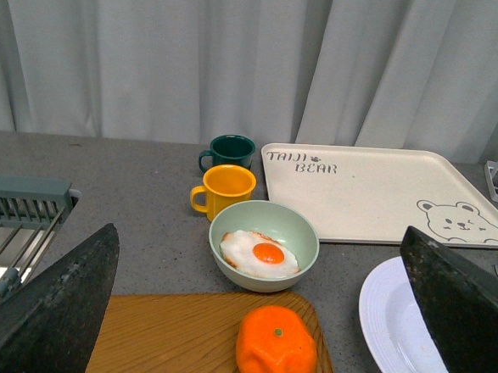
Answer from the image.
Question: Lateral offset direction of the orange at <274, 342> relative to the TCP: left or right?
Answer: Right.

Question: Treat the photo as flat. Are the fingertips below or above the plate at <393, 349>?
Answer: Above.

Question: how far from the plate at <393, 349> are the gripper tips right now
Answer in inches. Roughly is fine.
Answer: 12 in.

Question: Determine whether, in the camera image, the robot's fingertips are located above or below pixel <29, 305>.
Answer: Above.

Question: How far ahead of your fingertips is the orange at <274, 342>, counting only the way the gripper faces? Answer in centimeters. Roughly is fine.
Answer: 10 cm.

